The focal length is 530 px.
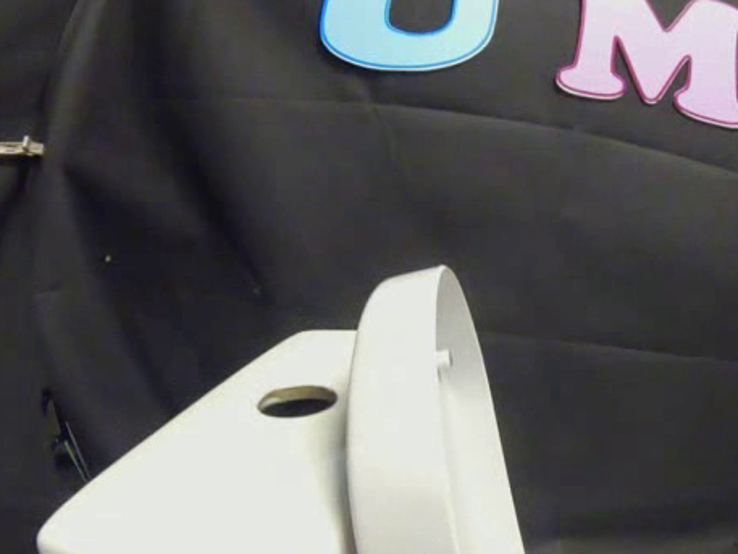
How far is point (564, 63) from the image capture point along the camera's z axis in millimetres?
759

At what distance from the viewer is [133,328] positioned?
0.978m

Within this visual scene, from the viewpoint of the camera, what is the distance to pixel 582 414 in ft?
2.779

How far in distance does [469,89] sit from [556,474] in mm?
803

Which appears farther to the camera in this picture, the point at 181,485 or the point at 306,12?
the point at 306,12

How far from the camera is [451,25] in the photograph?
0.778 m

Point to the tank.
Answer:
(210,490)

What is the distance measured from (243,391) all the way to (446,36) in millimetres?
725

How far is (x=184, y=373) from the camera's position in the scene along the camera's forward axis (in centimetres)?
98.5

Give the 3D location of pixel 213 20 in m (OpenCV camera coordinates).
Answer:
(-0.306, -0.533, 0.817)

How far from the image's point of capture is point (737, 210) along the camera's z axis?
0.743m

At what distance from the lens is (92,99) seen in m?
0.866

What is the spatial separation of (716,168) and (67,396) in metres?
1.347

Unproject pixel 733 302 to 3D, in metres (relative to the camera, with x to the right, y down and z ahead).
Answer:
(0.629, 0.029, 0.767)

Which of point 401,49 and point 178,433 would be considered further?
point 401,49

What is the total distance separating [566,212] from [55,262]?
0.941m

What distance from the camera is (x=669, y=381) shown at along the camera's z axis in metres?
0.811

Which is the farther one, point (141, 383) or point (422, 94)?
point (141, 383)
